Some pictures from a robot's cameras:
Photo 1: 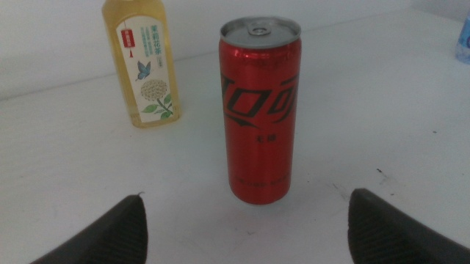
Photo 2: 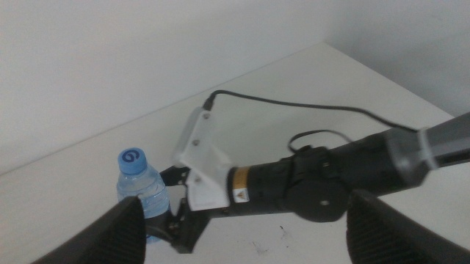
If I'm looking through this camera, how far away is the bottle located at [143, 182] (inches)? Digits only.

15.6

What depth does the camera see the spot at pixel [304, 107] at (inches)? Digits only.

27.9

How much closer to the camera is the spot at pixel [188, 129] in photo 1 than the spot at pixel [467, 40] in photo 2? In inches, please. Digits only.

13.3

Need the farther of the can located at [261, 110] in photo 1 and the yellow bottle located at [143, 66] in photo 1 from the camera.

yellow bottle

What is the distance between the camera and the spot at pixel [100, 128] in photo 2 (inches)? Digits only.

25.9

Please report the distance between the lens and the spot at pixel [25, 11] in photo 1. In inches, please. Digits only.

16.7

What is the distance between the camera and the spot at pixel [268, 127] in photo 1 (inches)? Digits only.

9.3

